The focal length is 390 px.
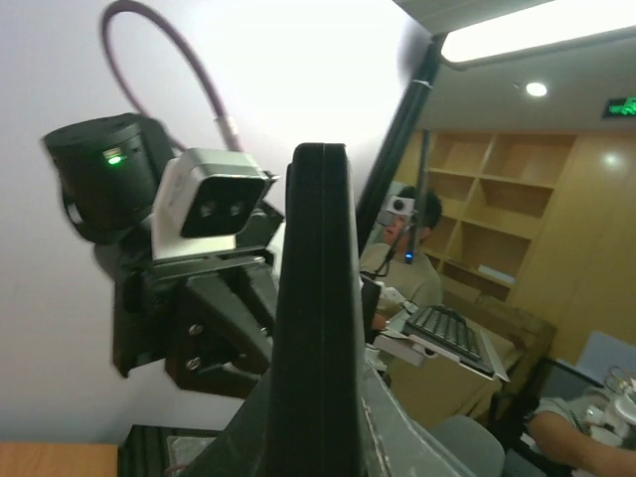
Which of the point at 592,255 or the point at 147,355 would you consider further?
the point at 592,255

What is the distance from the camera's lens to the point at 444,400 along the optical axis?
8.894 feet

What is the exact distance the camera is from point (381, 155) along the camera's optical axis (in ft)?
2.648

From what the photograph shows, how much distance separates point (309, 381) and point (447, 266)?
13.215 ft

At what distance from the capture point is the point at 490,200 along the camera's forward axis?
12.256 ft

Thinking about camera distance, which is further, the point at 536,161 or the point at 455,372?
the point at 536,161

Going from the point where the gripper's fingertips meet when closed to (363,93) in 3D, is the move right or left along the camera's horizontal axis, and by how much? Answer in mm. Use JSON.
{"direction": "right", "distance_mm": 94}

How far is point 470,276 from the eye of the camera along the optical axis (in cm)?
363.6

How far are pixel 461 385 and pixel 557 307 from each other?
1.021 m

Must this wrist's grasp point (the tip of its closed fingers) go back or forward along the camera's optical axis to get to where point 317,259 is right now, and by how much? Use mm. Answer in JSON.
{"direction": "back", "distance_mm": 27}

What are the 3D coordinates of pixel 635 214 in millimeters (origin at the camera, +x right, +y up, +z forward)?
(2341, 187, 2806)

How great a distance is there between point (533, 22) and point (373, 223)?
43.1 centimetres

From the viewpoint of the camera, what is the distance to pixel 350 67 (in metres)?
0.742

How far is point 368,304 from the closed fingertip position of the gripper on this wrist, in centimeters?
38.7

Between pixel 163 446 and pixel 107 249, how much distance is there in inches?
22.92

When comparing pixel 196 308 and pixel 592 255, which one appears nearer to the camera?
pixel 196 308

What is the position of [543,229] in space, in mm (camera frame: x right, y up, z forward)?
(1936, 91, 3272)

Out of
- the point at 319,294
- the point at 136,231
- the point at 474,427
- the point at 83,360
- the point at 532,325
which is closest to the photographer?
the point at 319,294

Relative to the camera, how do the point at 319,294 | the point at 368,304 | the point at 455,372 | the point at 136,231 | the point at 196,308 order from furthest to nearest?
the point at 455,372, the point at 368,304, the point at 136,231, the point at 196,308, the point at 319,294

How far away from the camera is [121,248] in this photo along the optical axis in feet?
0.865

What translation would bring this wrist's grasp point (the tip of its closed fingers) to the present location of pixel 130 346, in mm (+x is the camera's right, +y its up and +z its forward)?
(-101, -23, 114)

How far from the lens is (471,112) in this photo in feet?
12.362

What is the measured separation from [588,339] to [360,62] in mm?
2943

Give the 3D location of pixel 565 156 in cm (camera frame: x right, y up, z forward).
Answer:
(216.0, 71.6, 331.0)

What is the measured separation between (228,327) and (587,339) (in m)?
3.324

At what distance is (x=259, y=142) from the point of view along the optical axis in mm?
697

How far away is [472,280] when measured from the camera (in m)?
3.606
